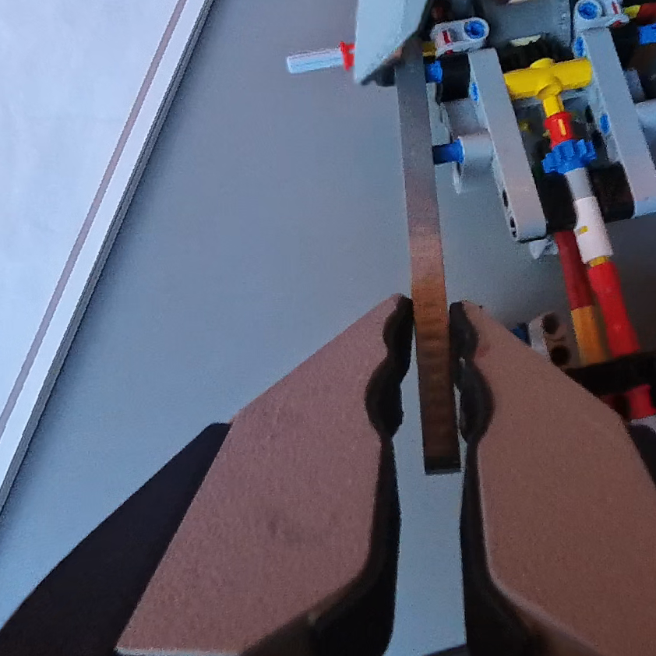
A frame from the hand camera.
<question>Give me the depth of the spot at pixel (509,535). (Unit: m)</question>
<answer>approximately 0.073 m</answer>
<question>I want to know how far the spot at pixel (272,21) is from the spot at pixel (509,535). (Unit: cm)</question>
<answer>approximately 19.1 cm</answer>
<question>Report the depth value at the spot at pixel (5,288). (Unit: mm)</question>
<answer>approximately 203 mm</answer>
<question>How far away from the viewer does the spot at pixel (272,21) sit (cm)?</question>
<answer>approximately 21.4 cm</answer>
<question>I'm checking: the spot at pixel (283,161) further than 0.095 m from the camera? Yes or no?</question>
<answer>yes</answer>
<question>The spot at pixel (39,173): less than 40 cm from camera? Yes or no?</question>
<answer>yes</answer>
